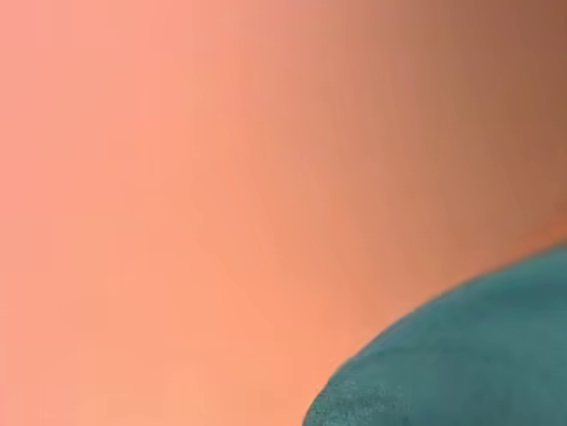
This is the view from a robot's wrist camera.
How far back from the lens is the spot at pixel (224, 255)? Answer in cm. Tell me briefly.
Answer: It's roughly 47.6 cm from the lens.
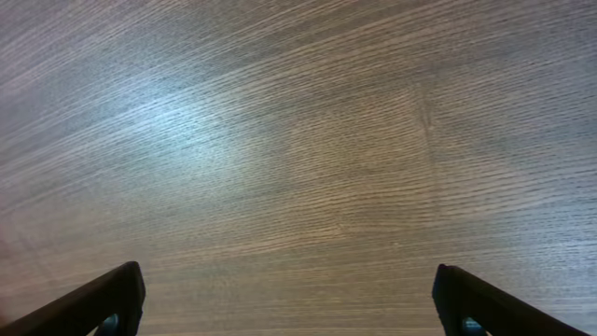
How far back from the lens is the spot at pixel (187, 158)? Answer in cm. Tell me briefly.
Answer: It's roughly 25.7 cm from the lens.
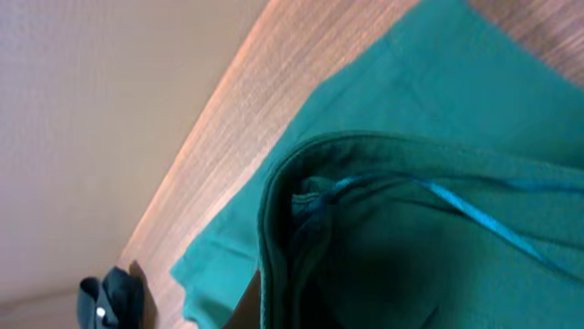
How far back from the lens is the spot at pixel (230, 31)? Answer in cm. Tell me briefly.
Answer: It's roughly 34.8 cm from the lens.
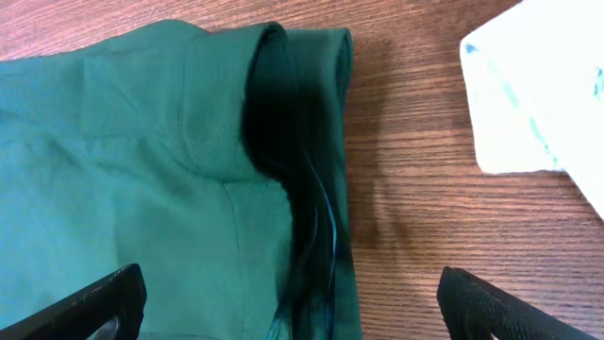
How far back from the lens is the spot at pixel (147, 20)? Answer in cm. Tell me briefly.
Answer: It's roughly 19.3 cm from the lens.
